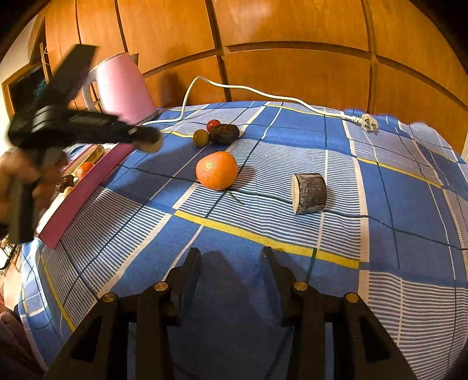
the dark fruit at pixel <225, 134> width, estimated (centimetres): 4.4
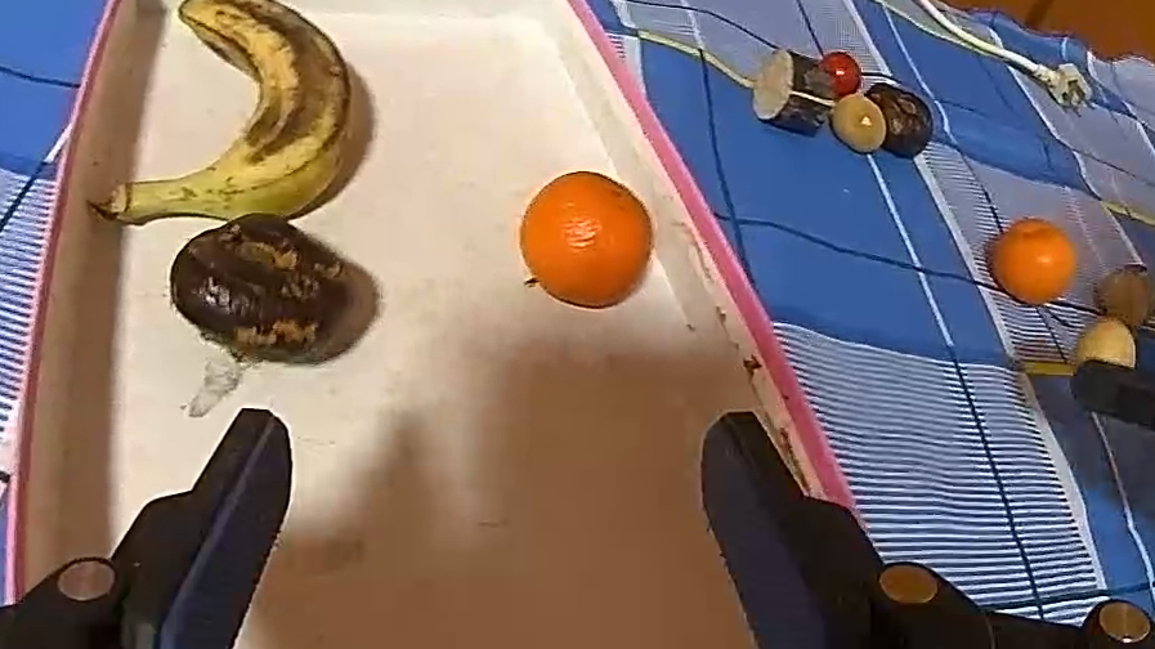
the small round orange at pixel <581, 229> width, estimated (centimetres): 3.8
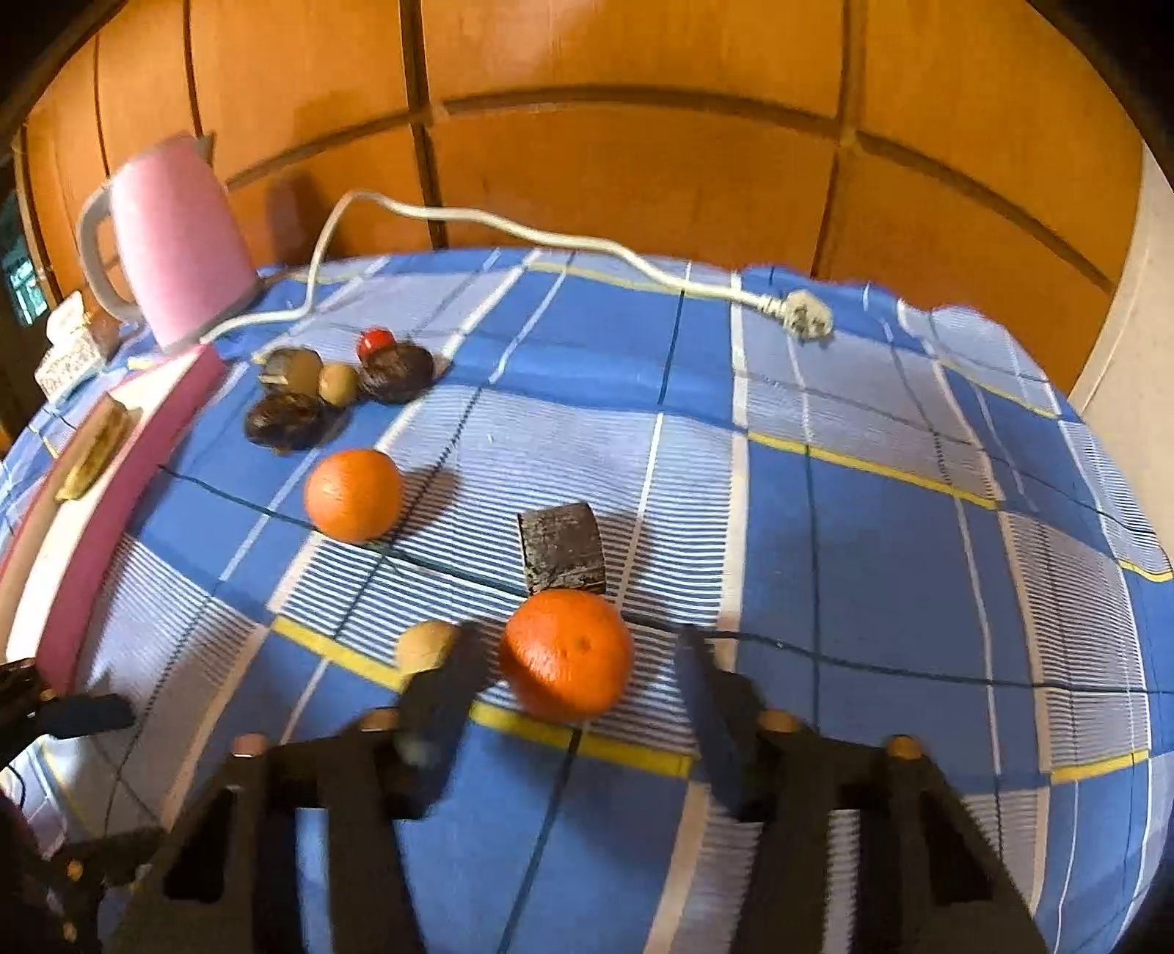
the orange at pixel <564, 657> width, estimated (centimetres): 3.6
